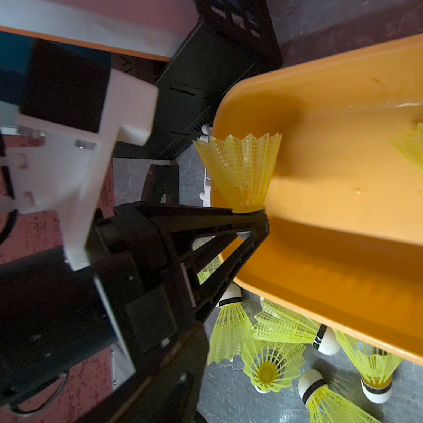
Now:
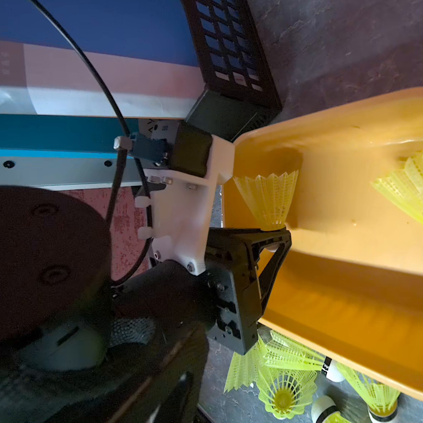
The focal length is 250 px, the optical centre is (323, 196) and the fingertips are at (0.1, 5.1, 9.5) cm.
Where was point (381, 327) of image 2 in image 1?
[382, 299]
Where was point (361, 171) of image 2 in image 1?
[371, 134]
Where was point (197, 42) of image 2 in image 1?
out of view
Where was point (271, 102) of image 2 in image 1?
[271, 54]
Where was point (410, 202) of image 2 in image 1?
out of view
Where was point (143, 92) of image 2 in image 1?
[126, 18]
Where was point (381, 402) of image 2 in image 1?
[380, 374]
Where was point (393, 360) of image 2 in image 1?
[400, 330]
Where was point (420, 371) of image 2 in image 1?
out of view
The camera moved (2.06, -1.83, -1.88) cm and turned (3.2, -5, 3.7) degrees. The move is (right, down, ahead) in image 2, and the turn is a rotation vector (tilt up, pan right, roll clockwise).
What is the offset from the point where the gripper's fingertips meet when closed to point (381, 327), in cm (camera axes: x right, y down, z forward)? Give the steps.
Match in image 1: (382, 299)
Lens distortion: small
Without the rotation = (382, 299) rotated by (-3.2, 5, -3.7) degrees = (415, 314)
Parallax in x = 415 − 381 = 34 px
Pixels from centre = 415 − 323 = 92 px
Depth = (focal length × move right − pixels from centre × move ahead) / parallax = (250 × 2.06 − 92 × (-1.88)) / 34 = (515 − (-172.96)) / 34 = 687.96 / 34 = 20.2 cm
Right of the camera ≈ 4.7 cm
Down from the camera ≈ 9.9 cm
Offset = (right, down, depth) − fingertips = (4.7, 9.9, 20.2) − (0.1, 5.1, 9.5) = (4.6, 4.8, 10.7) cm
Would closing now pinch that exact spot? no
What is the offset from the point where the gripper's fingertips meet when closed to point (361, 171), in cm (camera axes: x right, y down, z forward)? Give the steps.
Match in image 1: (371, 134)
Lens distortion: small
Without the rotation = (371, 134) rotated by (-3.2, 5, -3.7) degrees = (390, 144)
Parallax in x = 390 − 361 = 29 px
Pixels from centre = 390 − 323 = 67 px
Depth = (focal length × move right − pixels from centre × move ahead) / parallax = (250 × 2.06 − 67 × (-1.88)) / 29 = (515 − (-125.96)) / 29 = 640.96 / 29 = 22.1 cm
Right of the camera ≈ 3.4 cm
Down from the camera ≈ -2.0 cm
Offset = (right, down, depth) − fingertips = (3.4, -2.0, 22.1) − (0.1, 5.1, 9.5) = (3.3, -7.1, 12.6) cm
Would closing now pinch that exact spot? no
